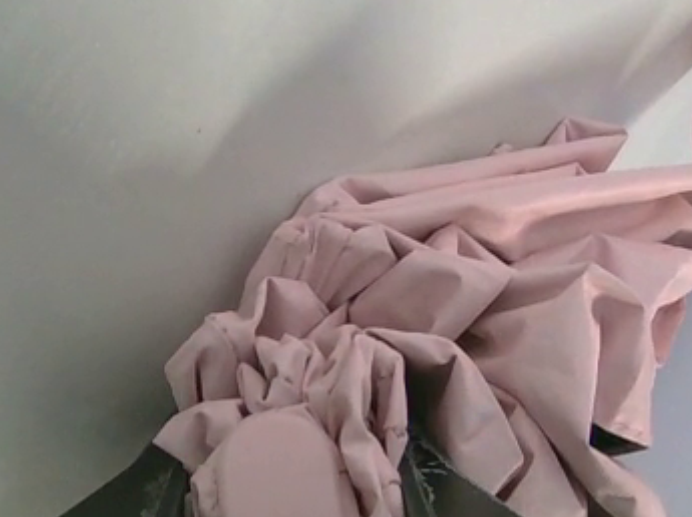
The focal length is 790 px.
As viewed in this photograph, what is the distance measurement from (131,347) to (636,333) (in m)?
0.109

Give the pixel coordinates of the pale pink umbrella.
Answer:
(522,285)

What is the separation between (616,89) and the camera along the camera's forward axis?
0.263 m

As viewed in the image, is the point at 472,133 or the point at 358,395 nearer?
the point at 358,395

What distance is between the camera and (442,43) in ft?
0.526

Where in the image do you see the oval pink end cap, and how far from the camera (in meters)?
(285, 515), 0.102 meters

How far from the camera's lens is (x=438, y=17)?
0.505 ft

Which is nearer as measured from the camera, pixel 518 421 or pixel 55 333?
pixel 55 333

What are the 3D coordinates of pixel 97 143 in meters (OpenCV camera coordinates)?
(-0.033, -0.015, 0.103)

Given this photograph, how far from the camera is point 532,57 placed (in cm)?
19.9

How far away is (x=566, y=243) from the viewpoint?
0.618ft

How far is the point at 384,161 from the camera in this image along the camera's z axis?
16.7 cm

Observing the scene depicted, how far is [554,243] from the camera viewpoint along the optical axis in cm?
18.7

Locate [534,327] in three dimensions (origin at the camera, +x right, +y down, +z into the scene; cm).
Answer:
(3.6, 1.4, 15.2)

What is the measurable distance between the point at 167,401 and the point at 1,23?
84mm

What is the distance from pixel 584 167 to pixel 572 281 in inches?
2.73

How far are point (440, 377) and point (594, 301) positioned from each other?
51mm

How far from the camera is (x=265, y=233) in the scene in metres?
0.145

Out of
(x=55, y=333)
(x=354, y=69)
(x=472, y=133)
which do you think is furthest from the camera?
(x=472, y=133)
